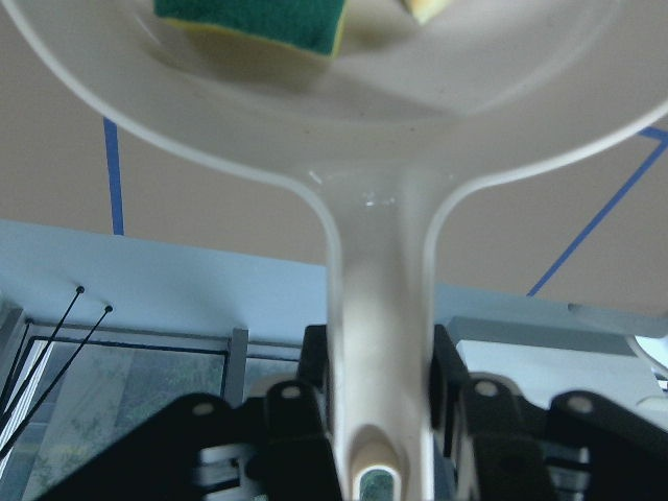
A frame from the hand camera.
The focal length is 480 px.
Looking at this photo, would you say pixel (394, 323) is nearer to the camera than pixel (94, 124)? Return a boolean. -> True
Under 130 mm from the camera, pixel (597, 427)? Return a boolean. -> True
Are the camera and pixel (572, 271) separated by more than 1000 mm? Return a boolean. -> False
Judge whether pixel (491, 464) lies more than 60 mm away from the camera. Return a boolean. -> True
